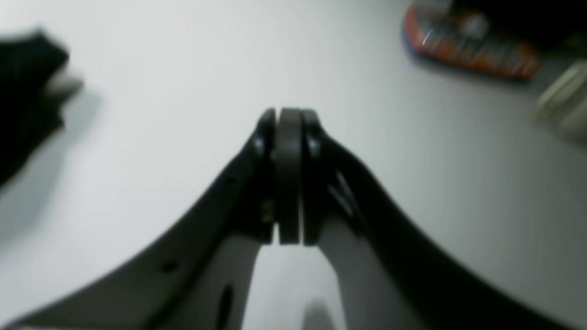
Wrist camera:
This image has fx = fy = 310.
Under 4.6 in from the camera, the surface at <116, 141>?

no

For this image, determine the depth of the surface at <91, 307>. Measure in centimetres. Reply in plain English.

The camera is separated from the surface at <91, 307> by 4.7 cm.

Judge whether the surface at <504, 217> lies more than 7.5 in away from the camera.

yes

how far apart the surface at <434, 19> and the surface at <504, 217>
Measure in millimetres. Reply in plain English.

A string stretched from the surface at <434, 19> to the surface at <504, 217> would measure 317 mm.

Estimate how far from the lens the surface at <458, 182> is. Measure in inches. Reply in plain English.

In this image, the depth of the surface at <458, 182> is roughly 12.9 in.

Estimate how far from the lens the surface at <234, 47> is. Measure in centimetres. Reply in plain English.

The distance between the lens and the surface at <234, 47> is 37.4 cm.

